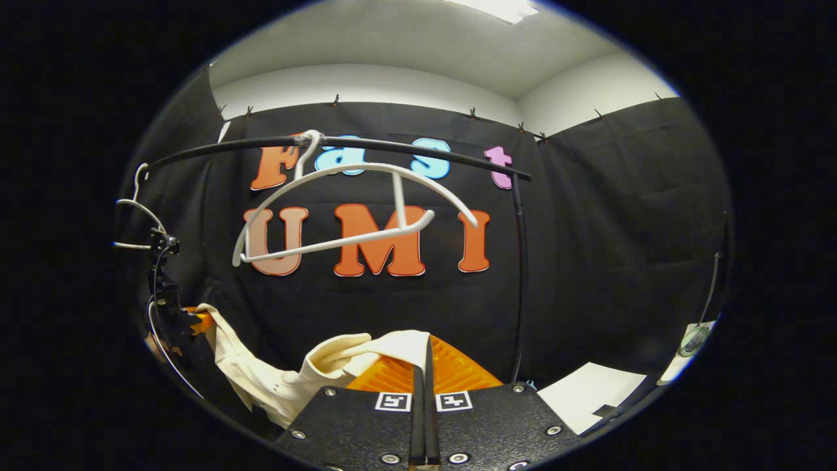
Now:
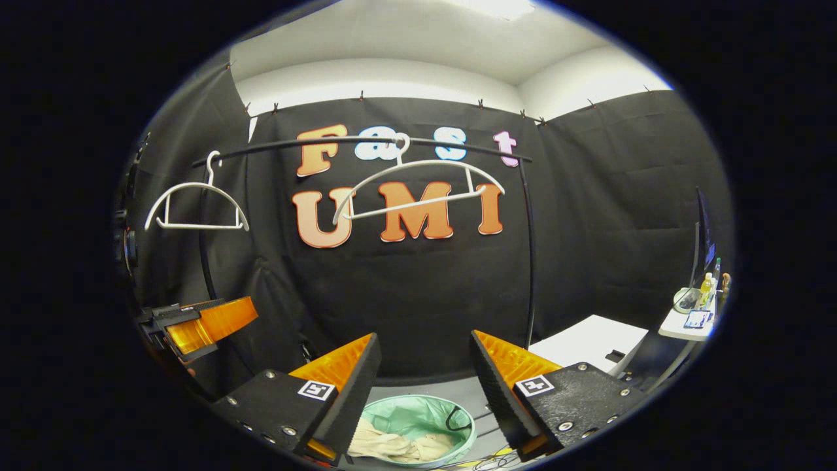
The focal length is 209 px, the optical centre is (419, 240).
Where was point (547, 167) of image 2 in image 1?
[546, 191]
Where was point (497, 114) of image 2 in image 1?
[491, 126]
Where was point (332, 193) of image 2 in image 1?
[283, 213]
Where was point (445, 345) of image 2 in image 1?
hidden
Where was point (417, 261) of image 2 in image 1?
[379, 301]
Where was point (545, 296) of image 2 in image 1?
[535, 340]
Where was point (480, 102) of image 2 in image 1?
[472, 111]
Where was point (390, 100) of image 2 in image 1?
[367, 105]
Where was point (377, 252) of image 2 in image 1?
[332, 287]
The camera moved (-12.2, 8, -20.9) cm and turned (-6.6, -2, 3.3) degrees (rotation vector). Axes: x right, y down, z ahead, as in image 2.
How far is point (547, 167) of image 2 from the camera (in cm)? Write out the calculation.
Match in image 1: (546, 191)
Lens distortion: too large to triangulate
Estimated depth: about 128.7 cm
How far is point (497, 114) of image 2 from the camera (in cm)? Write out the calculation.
Match in image 1: (491, 126)
Lens distortion: too large to triangulate
Estimated depth: about 119.7 cm
